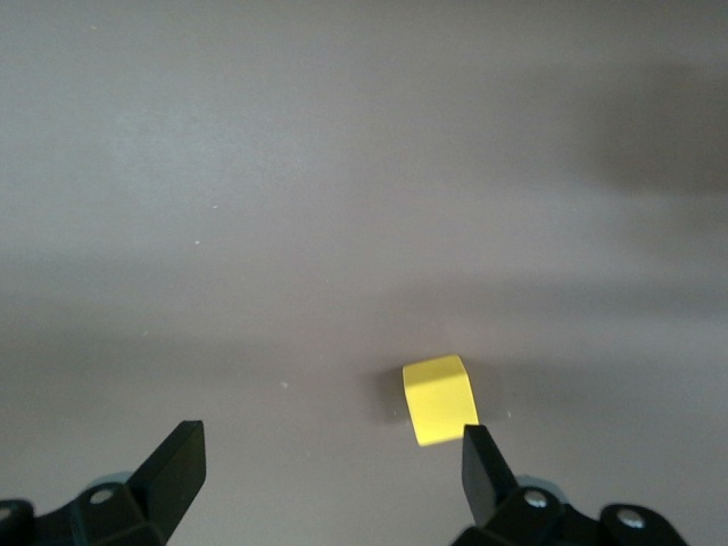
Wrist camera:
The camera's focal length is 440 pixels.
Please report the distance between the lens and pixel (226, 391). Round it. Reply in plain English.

The range from the camera to pixel (226, 391) is 16 inches.

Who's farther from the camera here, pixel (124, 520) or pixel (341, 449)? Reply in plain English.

When pixel (124, 520) and pixel (341, 449) are compared by camera distance, the farther is pixel (341, 449).

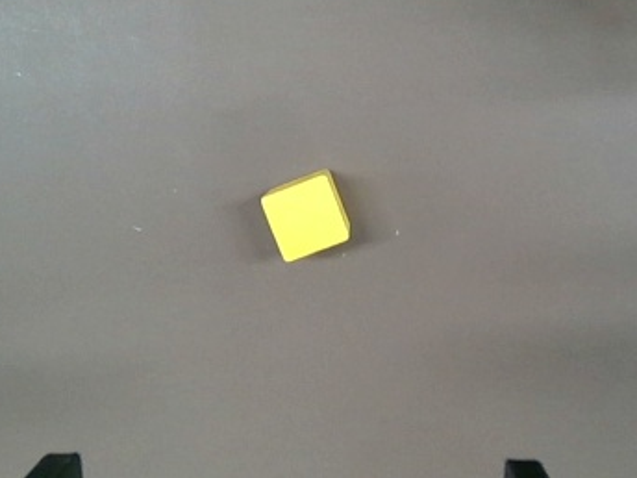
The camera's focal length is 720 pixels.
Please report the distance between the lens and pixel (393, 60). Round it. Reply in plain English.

The range from the camera to pixel (393, 60) is 21 inches.

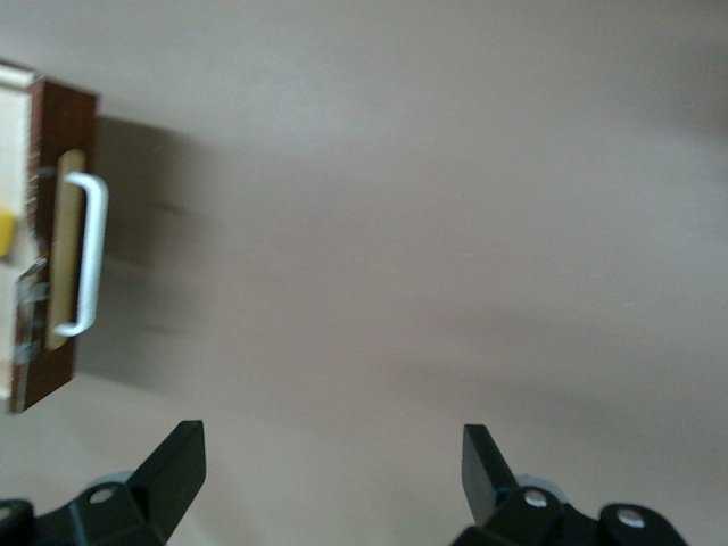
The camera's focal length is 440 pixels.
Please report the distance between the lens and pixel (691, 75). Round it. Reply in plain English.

The range from the camera to pixel (691, 75) is 18 inches.

